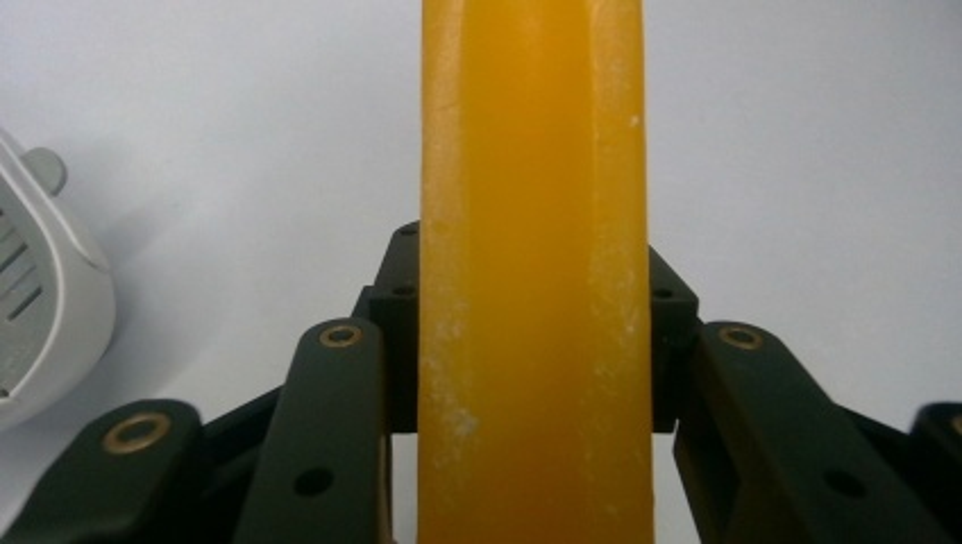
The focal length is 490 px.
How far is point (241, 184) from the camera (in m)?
0.22
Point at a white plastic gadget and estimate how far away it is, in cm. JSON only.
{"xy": [57, 309], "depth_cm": 15.1}
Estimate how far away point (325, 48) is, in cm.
24.1
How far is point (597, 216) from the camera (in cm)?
7.2
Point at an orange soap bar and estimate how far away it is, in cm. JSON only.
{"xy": [536, 393], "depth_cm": 7.0}
